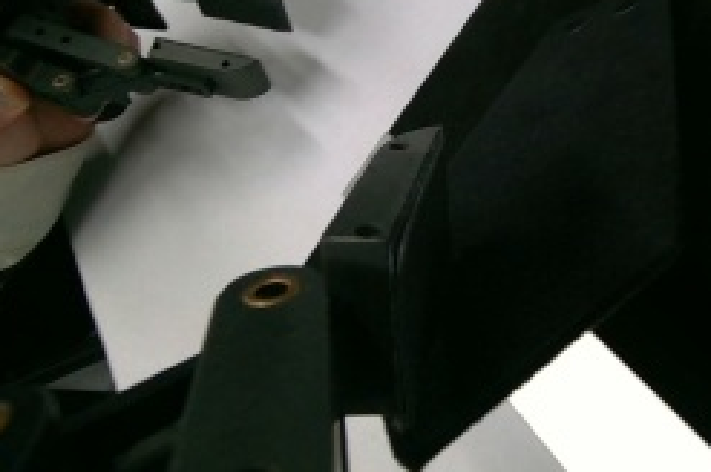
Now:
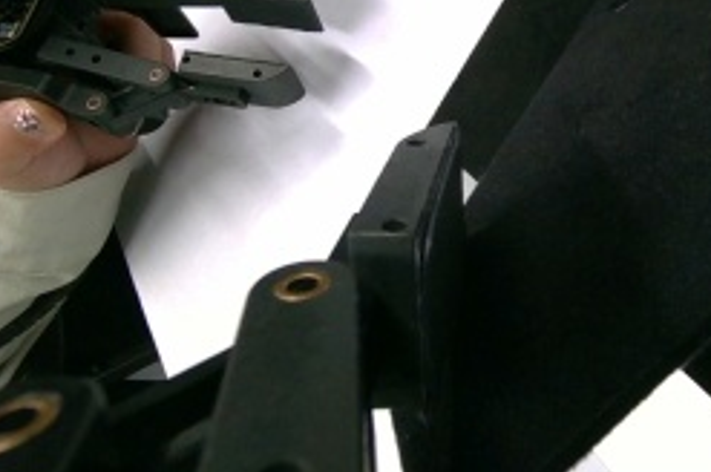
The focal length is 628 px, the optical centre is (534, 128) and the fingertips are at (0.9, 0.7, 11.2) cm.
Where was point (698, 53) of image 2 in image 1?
[639, 73]
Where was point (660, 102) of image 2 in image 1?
[604, 112]
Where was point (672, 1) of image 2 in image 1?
[620, 27]
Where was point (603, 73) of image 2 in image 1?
[556, 85]
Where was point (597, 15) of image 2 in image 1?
[554, 35]
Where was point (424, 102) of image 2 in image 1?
[390, 105]
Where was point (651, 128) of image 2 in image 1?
[596, 132]
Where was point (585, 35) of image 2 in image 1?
[542, 53]
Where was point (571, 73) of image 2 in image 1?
[528, 84]
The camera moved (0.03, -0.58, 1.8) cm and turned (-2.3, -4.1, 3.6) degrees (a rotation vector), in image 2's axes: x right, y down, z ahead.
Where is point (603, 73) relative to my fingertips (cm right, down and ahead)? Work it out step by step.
Same point in image 1: (556, 85)
Lens distortion: small
Corrected for the turn = (556, 85) rotated by (2.3, 4.1, -3.6) degrees = (598, 57)
Parallax in y = 57 - 73 = -16 px
Pixels from centre = 57 - 128 = -71 px
Depth = (focal length * move down - pixels from centre * move ahead) / parallax = (628 * (-0.58) - (-71) * 1.8) / (-16) = (-364.24 - (-127.8)) / (-16) = -236.44 / (-16) = 14.8 cm
Right of the camera = (x - centre x) * depth / focal length = (603 - 534) * 14.8 / 628 = 1.6 cm
Down from the camera = (y - centre y) * depth / focal length = (73 - 128) * 14.8 / 628 = -1.3 cm
Offset = (right, down, depth) - fingertips = (1.6, -1.3, 14.8) - (0.9, 0.7, 11.2) = (0.7, -2.0, 3.6) cm
Would the fingertips close on that exact spot? no
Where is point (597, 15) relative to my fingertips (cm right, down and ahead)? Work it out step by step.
Same point in image 1: (554, 35)
Lens distortion: small
Corrected for the turn = (554, 35) rotated by (2.3, 4.1, -3.6) degrees = (593, 6)
Parallax in y = 6 - 15 = -9 px, too small to triangulate
Depth by eye: about 17.8 cm
Right of the camera = (x - centre x) * depth / focal length = (597 - 534) * 17.8 / 628 = 1.8 cm
Down from the camera = (y - centre y) * depth / focal length = (15 - 128) * 17.8 / 628 = -3.2 cm
Offset = (right, down, depth) - fingertips = (1.8, -3.2, 17.8) - (0.9, 0.7, 11.2) = (0.9, -3.9, 6.6) cm
Would the fingertips close on that exact spot? no
